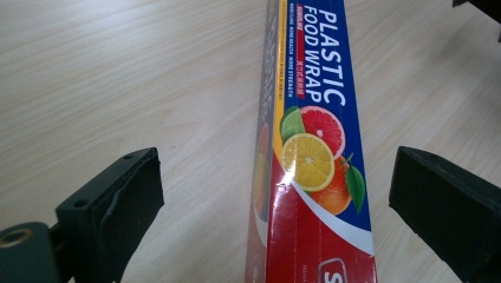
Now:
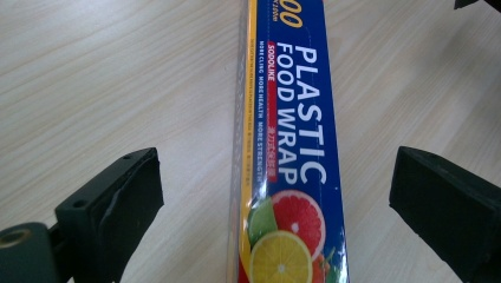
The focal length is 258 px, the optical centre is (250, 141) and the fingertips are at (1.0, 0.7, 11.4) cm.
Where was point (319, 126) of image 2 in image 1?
[339, 66]
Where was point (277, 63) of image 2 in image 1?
[304, 18]
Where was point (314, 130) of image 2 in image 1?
[335, 68]
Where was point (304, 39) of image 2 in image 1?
[326, 5]
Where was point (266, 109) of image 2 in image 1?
[295, 49]
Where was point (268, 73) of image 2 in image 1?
[297, 25]
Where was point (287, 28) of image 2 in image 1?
out of view
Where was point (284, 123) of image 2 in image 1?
[310, 60]
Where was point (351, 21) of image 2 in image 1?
[362, 15]
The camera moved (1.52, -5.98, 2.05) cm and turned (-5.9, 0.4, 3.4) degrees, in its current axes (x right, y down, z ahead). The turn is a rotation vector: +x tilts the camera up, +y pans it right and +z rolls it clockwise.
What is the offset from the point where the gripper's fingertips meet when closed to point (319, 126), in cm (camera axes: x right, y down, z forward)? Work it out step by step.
Match in image 1: (339, 66)
Lens distortion: small
Corrected for the turn = (339, 66) rotated by (5.9, -0.4, -3.4) degrees = (335, 31)
Shift in y = 31 - 126 = -95 px
Pixels from centre = 31 - 141 = -110 px
Depth = (focal length · move down - pixels from centre · move ahead) / shift = (258 · (-5.98) - (-110) · 2.05) / (-95) = (-1542.84 - (-225.5)) / (-95) = -1317.34 / (-95) = 13.9 cm
Right of the camera = (x - centre x) · depth / focal length = (319 - 250) · 13.9 / 258 = 3.7 cm
Down from the camera = (y - centre y) · depth / focal length = (126 - 141) · 13.9 / 258 = -0.8 cm
From the fingertips = (right, down, depth) - fingertips = (3.7, -0.8, 13.9) - (1.0, 0.7, 11.4) = (2.7, -1.5, 2.5) cm
Between the fingers? no
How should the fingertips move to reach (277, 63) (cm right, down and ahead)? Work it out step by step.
Match in image 1: (304, 18)
Lens distortion: small
Corrected for the turn = (304, 18) rotated by (5.9, -0.4, -3.4) degrees = (297, -19)
Shift in y = -19 - 63 = -82 px
Pixels from centre = -19 - 141 = -160 px
Depth = (focal length · move down - pixels from centre · move ahead) / shift = (258 · (-5.98) - (-160) · 2.05) / (-82) = (-1542.84 - (-328)) / (-82) = -1214.84 / (-82) = 14.8 cm
Right of the camera = (x - centre x) · depth / focal length = (277 - 250) · 14.8 / 258 = 1.5 cm
Down from the camera = (y - centre y) · depth / focal length = (63 - 141) · 14.8 / 258 = -4.5 cm
From the fingertips = (right, down, depth) - fingertips = (1.5, -4.5, 14.8) - (1.0, 0.7, 11.4) = (0.5, -5.2, 3.4) cm
Between the fingers? no
